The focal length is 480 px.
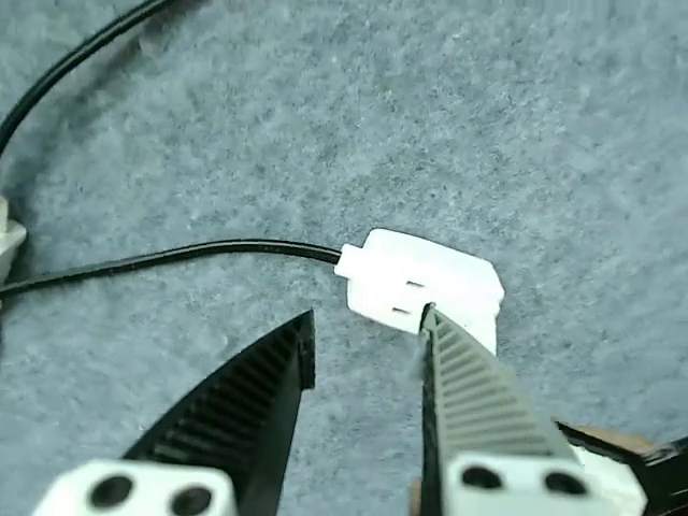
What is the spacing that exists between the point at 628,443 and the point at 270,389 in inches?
8.31

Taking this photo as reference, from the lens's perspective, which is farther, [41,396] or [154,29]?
[41,396]

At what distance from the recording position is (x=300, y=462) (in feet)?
0.764

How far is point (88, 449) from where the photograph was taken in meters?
0.226

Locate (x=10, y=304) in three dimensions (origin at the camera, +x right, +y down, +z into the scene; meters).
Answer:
(-0.127, 0.017, 0.185)

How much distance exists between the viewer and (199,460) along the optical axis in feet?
0.269

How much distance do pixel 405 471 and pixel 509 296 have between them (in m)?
0.108

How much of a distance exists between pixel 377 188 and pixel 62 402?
0.540 feet

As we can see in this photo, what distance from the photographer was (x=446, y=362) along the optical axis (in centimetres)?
10.8

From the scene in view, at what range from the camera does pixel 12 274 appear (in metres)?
0.179

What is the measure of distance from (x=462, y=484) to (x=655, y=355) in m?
0.176

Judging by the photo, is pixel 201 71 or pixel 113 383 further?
pixel 113 383

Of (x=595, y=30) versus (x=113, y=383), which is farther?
(x=113, y=383)

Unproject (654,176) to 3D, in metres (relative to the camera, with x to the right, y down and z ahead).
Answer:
(0.106, -0.028, 0.167)

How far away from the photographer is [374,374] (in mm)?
208

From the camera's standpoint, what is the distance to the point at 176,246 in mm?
175

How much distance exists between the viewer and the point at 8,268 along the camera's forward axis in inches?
6.81

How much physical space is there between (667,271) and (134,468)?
7.61 inches

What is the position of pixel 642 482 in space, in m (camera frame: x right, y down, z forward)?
(0.149, 0.111, 0.241)

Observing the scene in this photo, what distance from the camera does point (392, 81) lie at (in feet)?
0.488

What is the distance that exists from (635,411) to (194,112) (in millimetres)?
226
